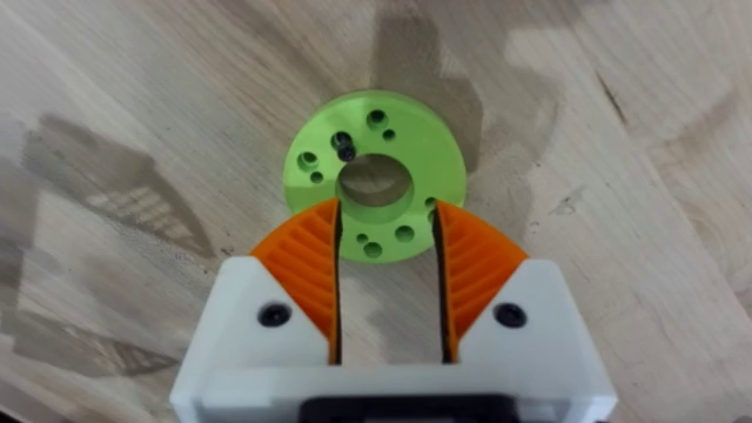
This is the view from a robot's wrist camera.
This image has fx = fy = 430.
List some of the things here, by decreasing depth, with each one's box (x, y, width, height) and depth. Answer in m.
green plastic ring: [283, 90, 183, 173], 0.193 m
black screw: [337, 145, 19, 17], 0.192 m
black screw: [257, 303, 34, 25], 0.115 m
black screw: [494, 303, 34, 26], 0.113 m

